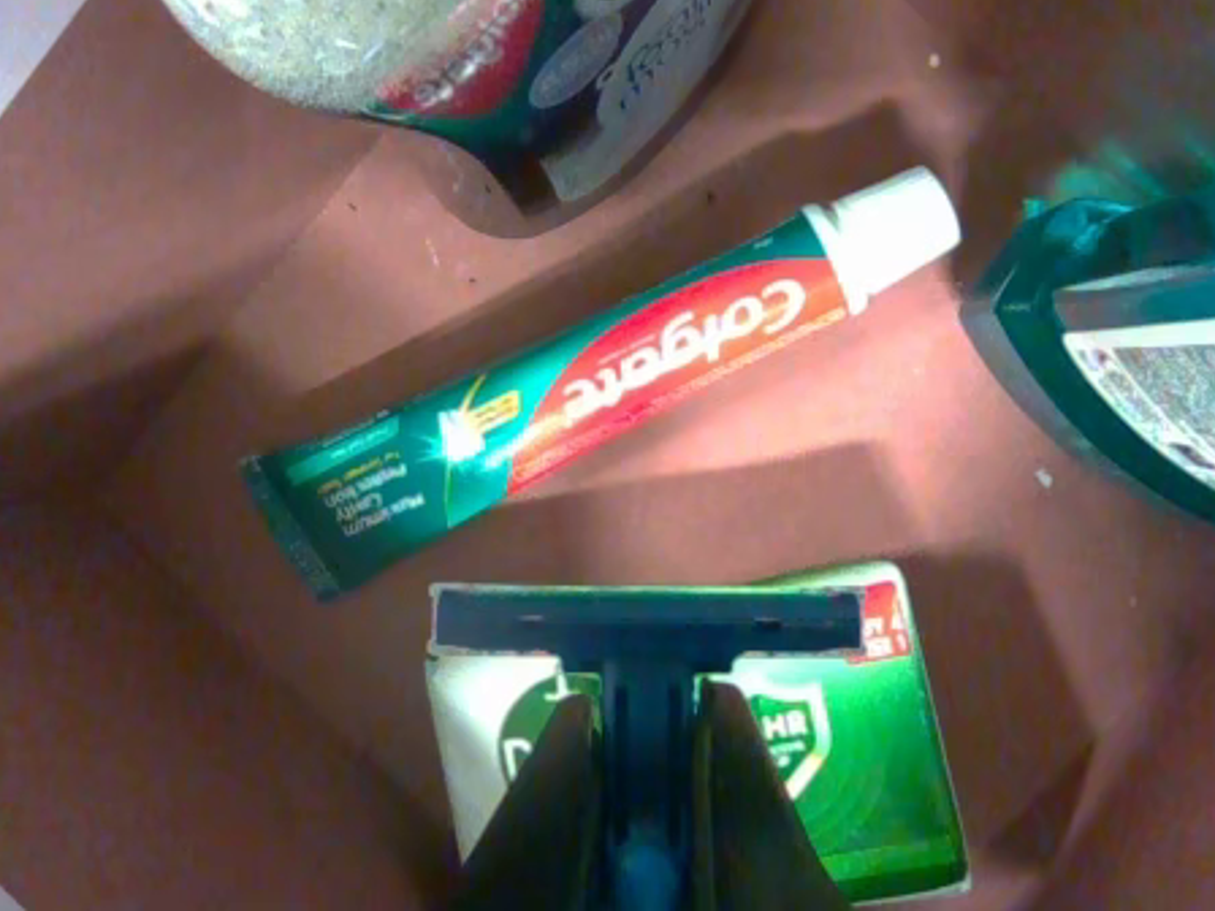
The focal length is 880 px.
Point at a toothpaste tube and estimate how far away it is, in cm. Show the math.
Position in the image: (364, 492)
Opposite edges: (274, 535), (956, 228)
Apparent span = sqrt((956 - 274)**2 + (535 - 228)**2) = 748 px
Physical span ~ 14.6 cm
Depth = focal length * physical span / apparent span = 880 * 14.6 / 748 = 17.2 cm
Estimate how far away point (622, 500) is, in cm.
18.1
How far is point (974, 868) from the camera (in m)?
0.18
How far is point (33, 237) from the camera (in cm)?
12.4
